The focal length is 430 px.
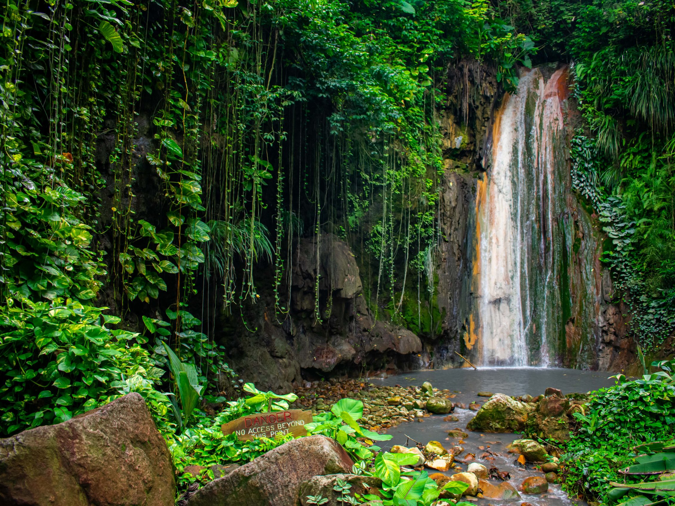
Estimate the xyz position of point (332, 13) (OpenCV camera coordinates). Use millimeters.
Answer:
(-64, -3657, 6589)

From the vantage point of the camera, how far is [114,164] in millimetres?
4172

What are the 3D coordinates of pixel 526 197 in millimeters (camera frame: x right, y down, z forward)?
(4744, -1390, 10673)

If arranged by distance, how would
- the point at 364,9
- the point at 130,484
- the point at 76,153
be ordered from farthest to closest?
the point at 364,9 > the point at 76,153 > the point at 130,484

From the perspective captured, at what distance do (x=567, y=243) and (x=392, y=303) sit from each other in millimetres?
4454

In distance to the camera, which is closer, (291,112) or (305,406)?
(305,406)

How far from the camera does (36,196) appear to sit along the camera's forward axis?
3107 millimetres

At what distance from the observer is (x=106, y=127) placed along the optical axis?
4167mm

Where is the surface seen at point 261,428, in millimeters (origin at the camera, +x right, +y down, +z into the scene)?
(-496, 1155, 2863)

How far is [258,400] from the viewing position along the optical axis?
9.75 ft

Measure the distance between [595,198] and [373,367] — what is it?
21.2ft

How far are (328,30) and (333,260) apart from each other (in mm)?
3656

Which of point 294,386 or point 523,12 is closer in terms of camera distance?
point 294,386

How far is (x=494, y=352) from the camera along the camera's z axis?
10.0 metres

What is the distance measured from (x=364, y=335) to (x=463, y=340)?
2.97m

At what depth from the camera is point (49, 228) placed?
10.4 feet

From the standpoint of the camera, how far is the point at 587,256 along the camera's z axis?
376 inches

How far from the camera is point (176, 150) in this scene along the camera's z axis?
179 inches

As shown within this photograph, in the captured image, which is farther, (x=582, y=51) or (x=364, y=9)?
(x=582, y=51)

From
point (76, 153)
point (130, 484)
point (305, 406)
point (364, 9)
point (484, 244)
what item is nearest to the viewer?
point (130, 484)

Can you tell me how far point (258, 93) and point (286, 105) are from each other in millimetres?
594

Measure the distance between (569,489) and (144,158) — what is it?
4976 millimetres

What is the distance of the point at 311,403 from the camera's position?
6.13 metres
